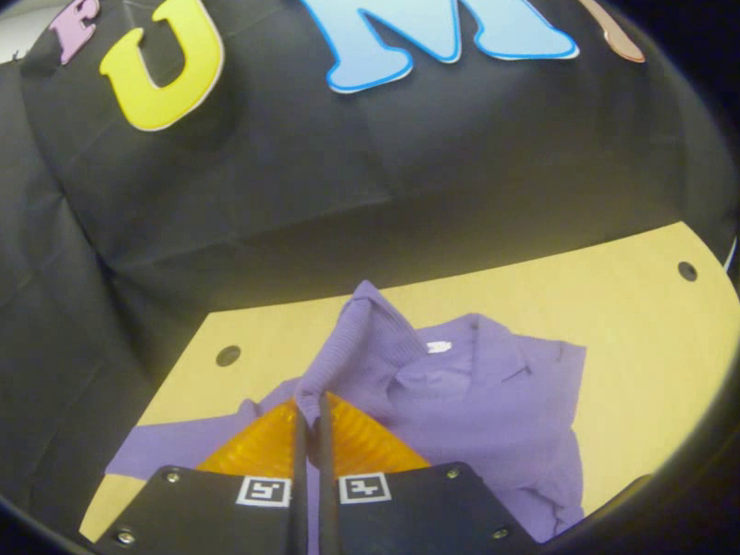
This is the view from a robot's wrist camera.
Prompt: I'd like the distance from the camera to the surface at (x=494, y=405). In cm, please.
Response: Looks like 28.1 centimeters.

Prompt: Please report the distance between the lens and the purple garment at (x=494, y=400). In cm, please.
Response: The depth is 28.7 centimeters.

